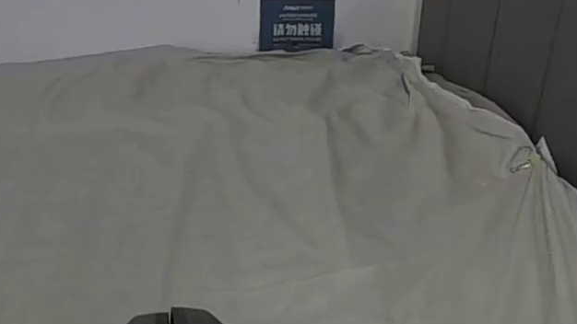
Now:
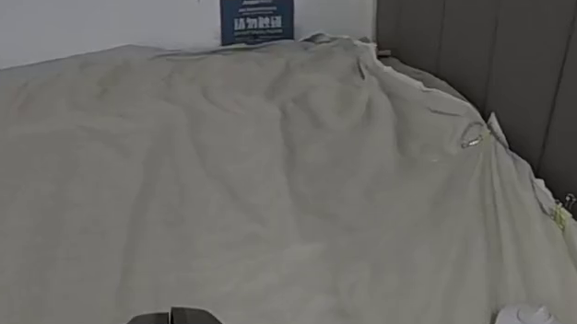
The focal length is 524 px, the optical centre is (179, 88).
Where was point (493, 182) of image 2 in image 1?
[544, 210]
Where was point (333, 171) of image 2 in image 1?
[382, 190]
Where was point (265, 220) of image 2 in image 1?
[314, 239]
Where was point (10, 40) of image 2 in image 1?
[42, 32]
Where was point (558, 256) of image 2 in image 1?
out of view
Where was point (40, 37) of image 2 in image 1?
[72, 31]
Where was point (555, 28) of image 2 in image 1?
out of view
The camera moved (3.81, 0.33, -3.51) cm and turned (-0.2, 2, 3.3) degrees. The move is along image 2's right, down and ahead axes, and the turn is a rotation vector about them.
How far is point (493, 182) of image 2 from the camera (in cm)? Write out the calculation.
Same point in image 1: (544, 210)
Lens distortion: too large to triangulate
Depth by eye ≈ 57.2 cm
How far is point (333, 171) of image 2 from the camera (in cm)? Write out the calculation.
Same point in image 1: (382, 190)
Lens distortion: too large to triangulate
Depth by eye ≈ 65.9 cm
